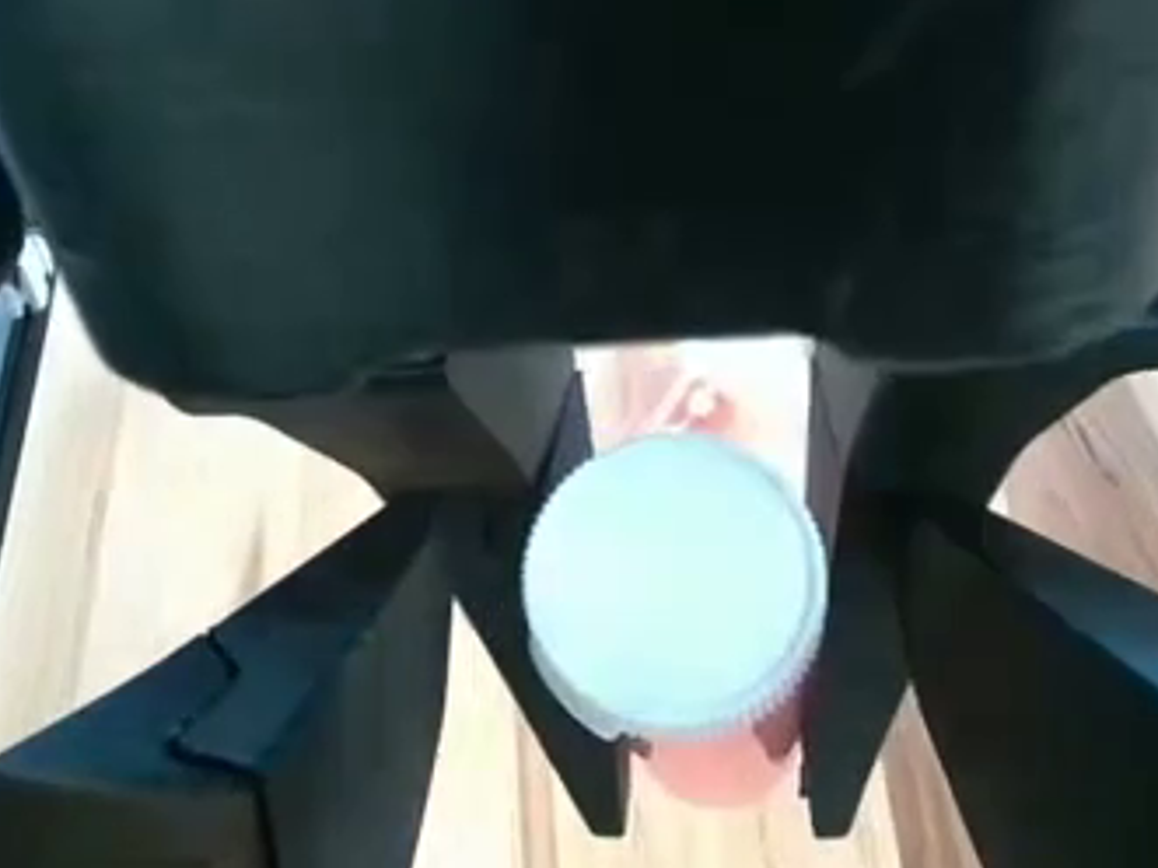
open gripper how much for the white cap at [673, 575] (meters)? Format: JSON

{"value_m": 0.024}

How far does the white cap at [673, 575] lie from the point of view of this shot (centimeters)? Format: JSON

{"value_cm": 9.2}

